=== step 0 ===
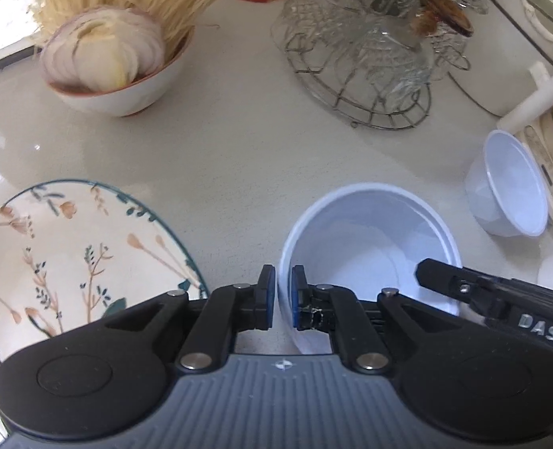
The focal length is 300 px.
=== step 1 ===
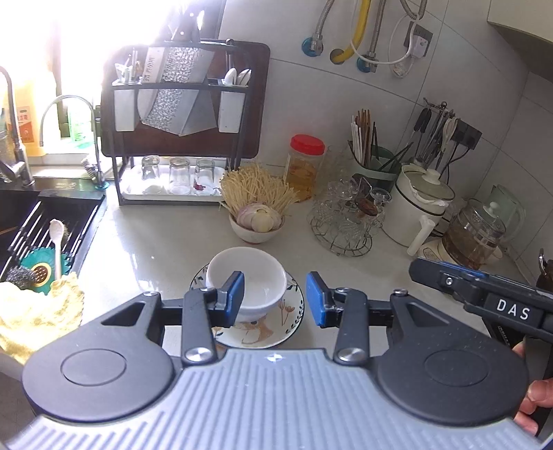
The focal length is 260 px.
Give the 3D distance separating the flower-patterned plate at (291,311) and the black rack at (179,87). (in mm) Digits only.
458
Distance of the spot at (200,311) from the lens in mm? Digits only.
83
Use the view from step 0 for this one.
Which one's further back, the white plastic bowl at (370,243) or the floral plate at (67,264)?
white plastic bowl
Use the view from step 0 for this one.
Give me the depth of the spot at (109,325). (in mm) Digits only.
72
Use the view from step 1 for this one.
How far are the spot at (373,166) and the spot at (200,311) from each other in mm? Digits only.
744
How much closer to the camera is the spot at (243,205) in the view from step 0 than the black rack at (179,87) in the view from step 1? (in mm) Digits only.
218
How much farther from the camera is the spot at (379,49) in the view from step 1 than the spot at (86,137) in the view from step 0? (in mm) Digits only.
357
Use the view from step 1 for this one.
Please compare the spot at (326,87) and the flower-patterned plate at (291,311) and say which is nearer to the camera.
flower-patterned plate at (291,311)
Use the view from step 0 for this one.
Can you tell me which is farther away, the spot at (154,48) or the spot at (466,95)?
spot at (466,95)
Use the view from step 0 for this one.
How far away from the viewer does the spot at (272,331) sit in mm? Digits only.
193
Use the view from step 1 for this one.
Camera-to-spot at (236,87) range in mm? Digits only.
464
